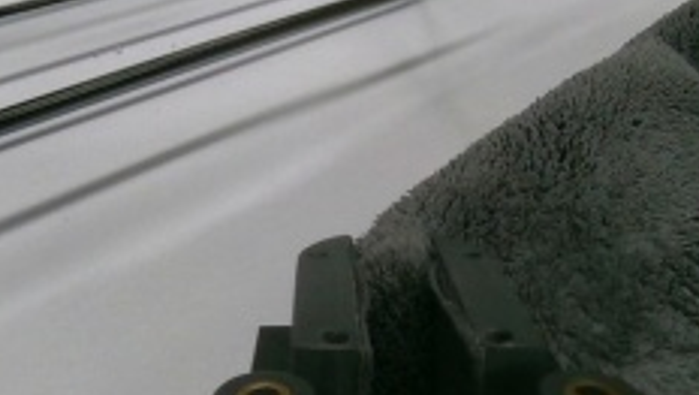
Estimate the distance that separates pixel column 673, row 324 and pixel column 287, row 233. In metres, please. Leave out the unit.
0.09
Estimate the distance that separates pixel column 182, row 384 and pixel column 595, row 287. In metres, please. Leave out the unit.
0.08
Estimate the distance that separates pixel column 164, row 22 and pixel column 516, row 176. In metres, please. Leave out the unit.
0.11
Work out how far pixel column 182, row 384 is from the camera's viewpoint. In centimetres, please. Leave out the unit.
13
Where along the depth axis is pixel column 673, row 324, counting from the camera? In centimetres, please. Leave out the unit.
14
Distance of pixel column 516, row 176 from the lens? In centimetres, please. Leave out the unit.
12
